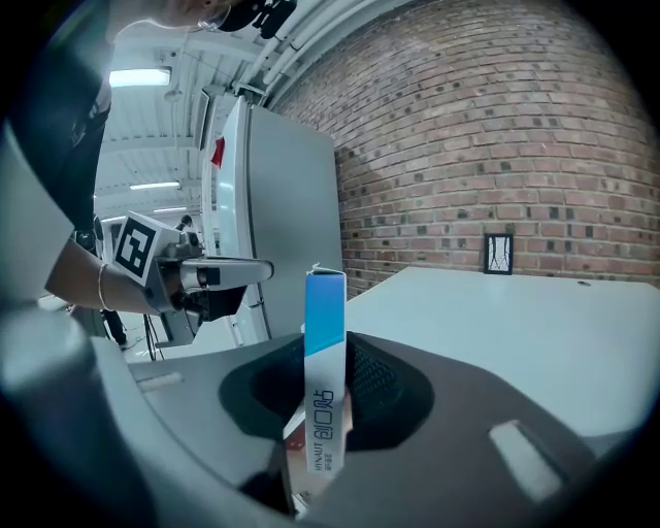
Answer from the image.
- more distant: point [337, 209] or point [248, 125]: point [337, 209]
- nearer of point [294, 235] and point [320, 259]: point [294, 235]
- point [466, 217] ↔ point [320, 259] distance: 676mm
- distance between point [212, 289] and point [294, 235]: 532mm
